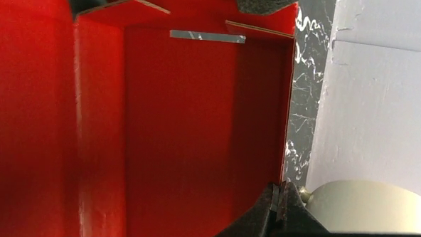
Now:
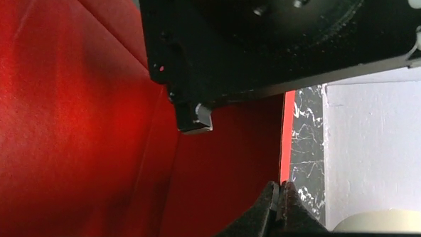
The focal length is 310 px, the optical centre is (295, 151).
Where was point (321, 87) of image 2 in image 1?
[329, 40]
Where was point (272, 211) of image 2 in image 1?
on the gripper
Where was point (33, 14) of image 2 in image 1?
out of view
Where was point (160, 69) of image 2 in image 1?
moved
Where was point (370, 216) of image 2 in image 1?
[354, 185]
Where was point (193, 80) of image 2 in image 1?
moved
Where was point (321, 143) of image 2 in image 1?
[317, 100]
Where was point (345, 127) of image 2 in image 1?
[345, 89]
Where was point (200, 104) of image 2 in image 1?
moved
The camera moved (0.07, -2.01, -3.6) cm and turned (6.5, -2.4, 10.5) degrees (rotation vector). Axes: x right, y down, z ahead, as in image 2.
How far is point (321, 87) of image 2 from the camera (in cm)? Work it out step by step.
Same point in image 1: (329, 40)
Lens distortion: small
Corrected for the turn = (329, 40) rotated by (-6.5, 2.4, -10.5) degrees = (324, 72)
Shift in y = 72 - 87 = -15 px
Pixels from centre = 72 - 151 = -79 px
Depth = (focal length * move down - pixels from centre * move ahead) / shift = (310 * (-2.01) - (-79) * (-3.6)) / (-15) = (-623.1 - 284.4) / (-15) = -907.5 / (-15) = 60.5 cm
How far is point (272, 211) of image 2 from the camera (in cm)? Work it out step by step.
Same point in image 1: it moves with the camera, so can't triangulate
Estimated depth ~ 10.2 cm
